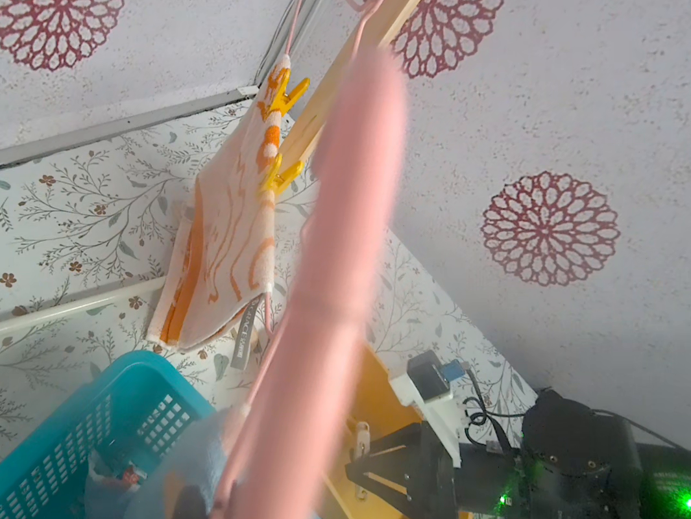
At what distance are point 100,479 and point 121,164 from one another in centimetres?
39.8

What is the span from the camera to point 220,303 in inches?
16.43

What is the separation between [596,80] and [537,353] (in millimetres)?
411

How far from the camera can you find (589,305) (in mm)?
790

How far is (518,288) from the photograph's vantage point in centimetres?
83.1

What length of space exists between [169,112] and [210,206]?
279 millimetres

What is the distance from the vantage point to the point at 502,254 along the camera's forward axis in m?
0.824

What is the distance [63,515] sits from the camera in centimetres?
33.5

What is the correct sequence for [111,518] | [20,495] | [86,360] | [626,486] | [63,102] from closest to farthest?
[20,495] < [111,518] < [626,486] < [86,360] < [63,102]

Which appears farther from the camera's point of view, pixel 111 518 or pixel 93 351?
pixel 93 351

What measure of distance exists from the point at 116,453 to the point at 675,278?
0.745m

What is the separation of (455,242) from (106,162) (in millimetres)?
609

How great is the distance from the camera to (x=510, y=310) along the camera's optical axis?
2.788 ft

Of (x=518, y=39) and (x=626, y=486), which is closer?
(x=626, y=486)

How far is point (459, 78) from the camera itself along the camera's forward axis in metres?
0.760

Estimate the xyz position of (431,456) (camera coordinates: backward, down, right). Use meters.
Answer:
(-0.440, 0.173, 0.073)

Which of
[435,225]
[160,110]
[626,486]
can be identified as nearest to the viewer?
[626,486]

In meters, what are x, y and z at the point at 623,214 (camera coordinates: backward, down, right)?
(-0.725, -0.057, 0.366)

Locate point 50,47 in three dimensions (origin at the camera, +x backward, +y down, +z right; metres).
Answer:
(-0.459, -0.244, -0.354)

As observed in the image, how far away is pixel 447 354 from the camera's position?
76.4 cm

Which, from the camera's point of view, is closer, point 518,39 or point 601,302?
point 518,39

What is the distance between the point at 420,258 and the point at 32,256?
26.79 inches

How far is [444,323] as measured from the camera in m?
0.803
